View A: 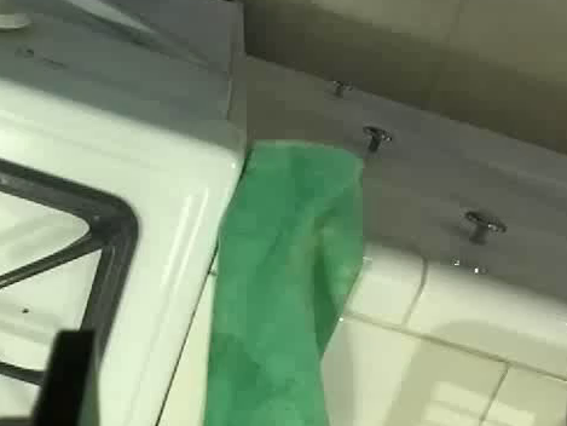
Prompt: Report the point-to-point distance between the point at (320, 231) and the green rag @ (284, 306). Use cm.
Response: ~4.7 centimetres

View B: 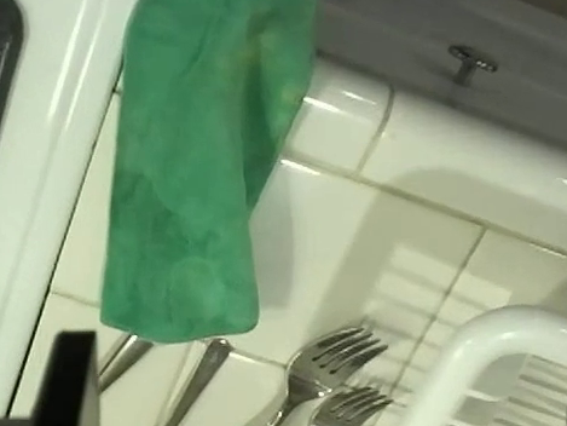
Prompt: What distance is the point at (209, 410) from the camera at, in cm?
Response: ~48.7 centimetres

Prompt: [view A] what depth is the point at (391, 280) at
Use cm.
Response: ~53.2 centimetres

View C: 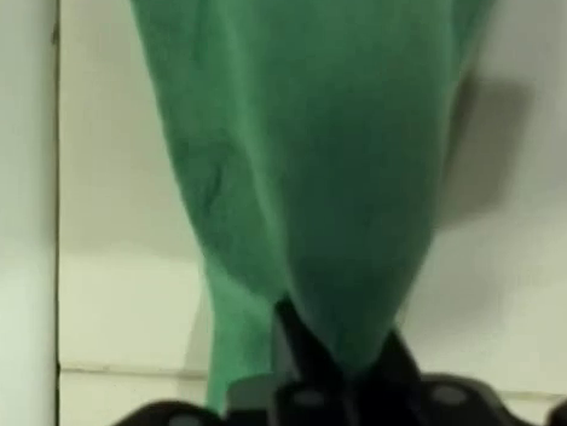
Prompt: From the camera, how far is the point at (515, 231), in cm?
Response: ~20.3 centimetres

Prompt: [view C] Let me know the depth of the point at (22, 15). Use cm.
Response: ~17.1 centimetres

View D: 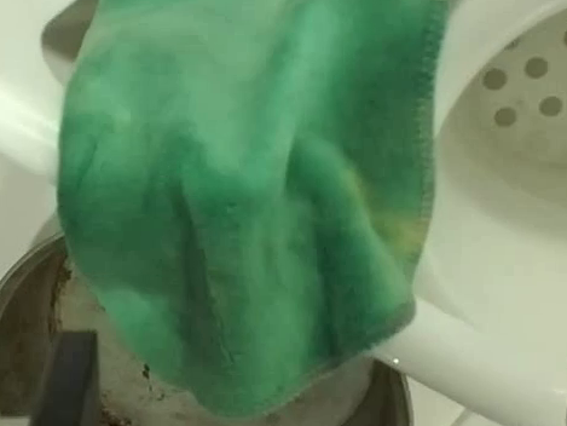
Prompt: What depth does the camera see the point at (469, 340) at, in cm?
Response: ~22.2 centimetres

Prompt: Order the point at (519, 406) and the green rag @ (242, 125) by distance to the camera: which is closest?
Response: the green rag @ (242, 125)

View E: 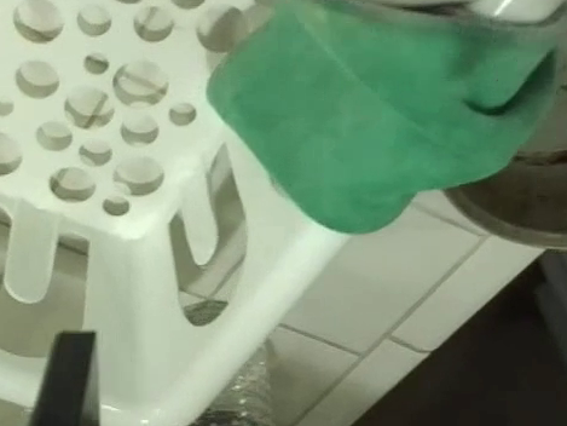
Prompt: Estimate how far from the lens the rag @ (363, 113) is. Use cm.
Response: ~28.8 centimetres

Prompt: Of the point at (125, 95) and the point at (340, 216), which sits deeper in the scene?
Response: the point at (125, 95)

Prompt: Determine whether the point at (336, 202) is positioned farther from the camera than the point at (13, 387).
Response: no

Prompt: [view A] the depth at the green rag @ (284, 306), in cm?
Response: ~50.7 centimetres

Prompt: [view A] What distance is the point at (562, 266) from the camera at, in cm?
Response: ~63.6 centimetres

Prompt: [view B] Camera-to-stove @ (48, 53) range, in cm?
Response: ~40.5 centimetres

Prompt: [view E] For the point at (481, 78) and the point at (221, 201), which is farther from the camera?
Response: the point at (221, 201)

